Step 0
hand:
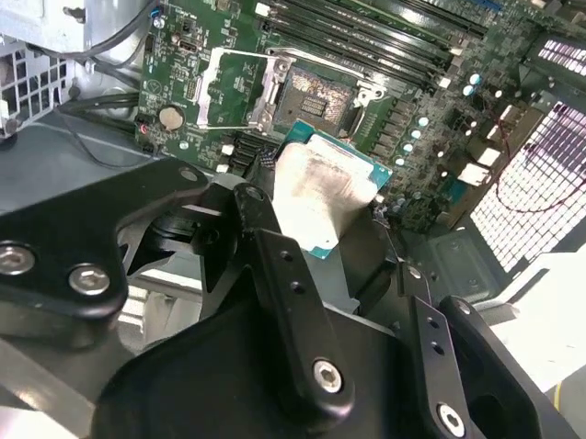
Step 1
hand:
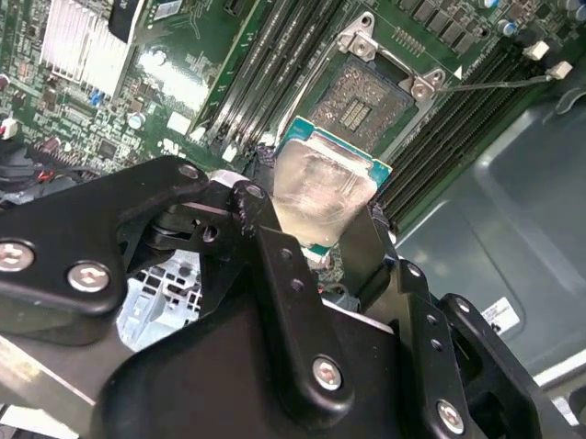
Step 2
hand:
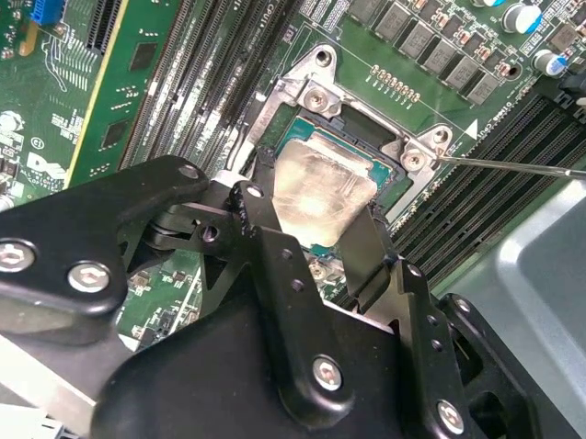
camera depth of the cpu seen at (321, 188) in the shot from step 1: 145 mm
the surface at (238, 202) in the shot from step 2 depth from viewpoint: 107 mm
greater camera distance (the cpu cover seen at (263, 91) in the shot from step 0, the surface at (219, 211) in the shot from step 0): The cpu cover seen at (263, 91) in the shot from step 0
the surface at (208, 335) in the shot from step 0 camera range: 67 mm
